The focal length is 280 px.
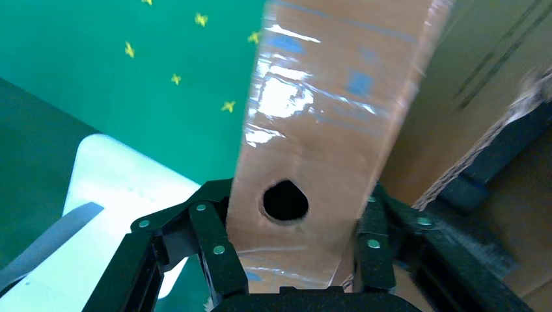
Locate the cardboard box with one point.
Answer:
(325, 117)

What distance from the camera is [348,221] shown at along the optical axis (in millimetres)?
109

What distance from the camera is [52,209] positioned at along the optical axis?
50.4 cm

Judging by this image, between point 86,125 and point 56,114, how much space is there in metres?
0.044

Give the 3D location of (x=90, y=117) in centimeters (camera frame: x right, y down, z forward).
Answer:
(-26.3, -5.9, 39.5)

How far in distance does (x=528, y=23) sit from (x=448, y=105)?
53 mm

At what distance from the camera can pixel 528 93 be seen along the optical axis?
0.124 meters

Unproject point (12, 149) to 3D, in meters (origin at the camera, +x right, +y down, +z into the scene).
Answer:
(-0.425, -0.015, 0.450)

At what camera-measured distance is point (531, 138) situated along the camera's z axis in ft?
1.080

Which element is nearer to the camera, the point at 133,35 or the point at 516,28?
the point at 516,28

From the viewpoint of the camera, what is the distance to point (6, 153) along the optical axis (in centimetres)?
45.5

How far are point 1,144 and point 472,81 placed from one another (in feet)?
2.037

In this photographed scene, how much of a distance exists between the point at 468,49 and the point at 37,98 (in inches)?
20.15

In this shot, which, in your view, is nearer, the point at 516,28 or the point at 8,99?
the point at 516,28

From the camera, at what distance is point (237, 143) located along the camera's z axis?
0.379 metres

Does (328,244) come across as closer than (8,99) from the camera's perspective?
Yes

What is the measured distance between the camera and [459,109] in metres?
0.158

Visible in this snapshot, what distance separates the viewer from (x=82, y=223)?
1.355ft
